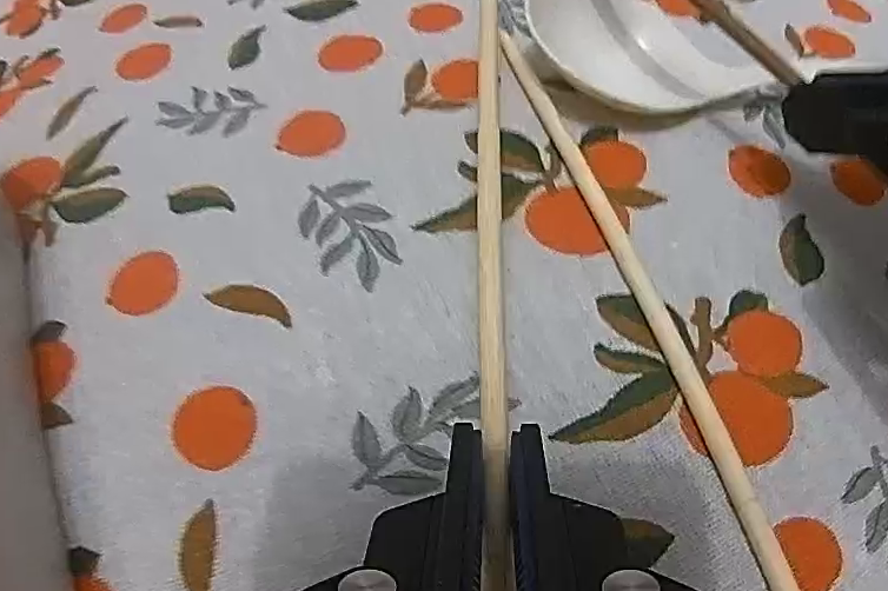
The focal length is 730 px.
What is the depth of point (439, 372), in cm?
16.4
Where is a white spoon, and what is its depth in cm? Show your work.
Position in the image: (613, 47)
Endpoints: (527, 2), (727, 102)
Size in pixels = √((727 - 527)² + (102 - 2)²) = 224 px
True size ≈ 6.9 cm
Depth = focal length · true size / size in pixels = 730 · 6.9 / 224 = 22.5 cm
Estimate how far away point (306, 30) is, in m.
0.243
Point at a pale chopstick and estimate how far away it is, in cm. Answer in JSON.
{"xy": [756, 525], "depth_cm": 14.0}
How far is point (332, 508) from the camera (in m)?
0.144
